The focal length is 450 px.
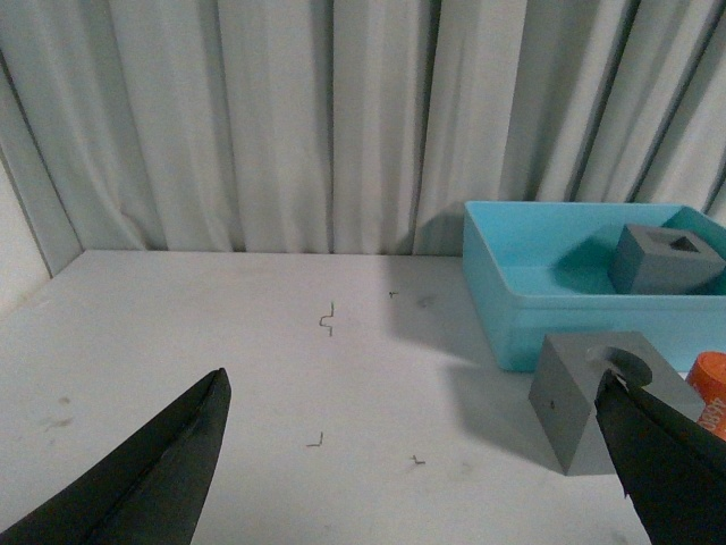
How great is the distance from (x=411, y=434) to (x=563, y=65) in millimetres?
473

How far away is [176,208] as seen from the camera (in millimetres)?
641

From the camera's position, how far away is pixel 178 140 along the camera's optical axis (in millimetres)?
582

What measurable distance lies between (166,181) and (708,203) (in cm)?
76.7

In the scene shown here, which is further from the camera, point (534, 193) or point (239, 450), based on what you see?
point (534, 193)

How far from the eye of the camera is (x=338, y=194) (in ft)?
2.062

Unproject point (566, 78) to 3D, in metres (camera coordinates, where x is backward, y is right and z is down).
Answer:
(-0.555, 0.252, -0.248)

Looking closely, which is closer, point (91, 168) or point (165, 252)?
point (91, 168)

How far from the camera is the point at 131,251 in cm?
69.6

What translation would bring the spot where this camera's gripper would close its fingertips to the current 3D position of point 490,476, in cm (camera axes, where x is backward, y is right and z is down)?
(-27.3, 9.7, 14.2)

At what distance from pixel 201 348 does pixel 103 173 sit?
300 millimetres

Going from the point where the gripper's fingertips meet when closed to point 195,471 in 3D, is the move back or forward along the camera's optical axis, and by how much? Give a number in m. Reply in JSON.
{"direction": "back", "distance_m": 0.018}

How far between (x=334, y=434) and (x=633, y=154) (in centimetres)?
52.4

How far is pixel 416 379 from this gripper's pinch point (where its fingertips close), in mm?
383

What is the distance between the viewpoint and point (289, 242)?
0.684m

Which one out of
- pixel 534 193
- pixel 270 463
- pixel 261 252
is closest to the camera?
pixel 270 463

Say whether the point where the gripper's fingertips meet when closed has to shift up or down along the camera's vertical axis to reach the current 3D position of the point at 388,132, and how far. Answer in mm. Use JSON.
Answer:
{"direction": "up", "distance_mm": 211}

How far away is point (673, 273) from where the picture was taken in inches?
20.97

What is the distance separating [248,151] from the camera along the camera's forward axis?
0.592m

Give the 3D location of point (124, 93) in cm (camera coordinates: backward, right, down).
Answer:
(-56.6, -30.1, -23.4)

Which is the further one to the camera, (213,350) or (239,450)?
(213,350)

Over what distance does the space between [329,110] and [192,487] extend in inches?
21.89

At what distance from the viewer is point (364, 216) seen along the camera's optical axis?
2.138 ft

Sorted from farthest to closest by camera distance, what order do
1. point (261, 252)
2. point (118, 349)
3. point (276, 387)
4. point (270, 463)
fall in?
point (261, 252) → point (118, 349) → point (276, 387) → point (270, 463)

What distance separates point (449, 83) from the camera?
53.8cm

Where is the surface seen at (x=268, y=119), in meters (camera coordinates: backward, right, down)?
(-0.567, -0.118, -0.200)
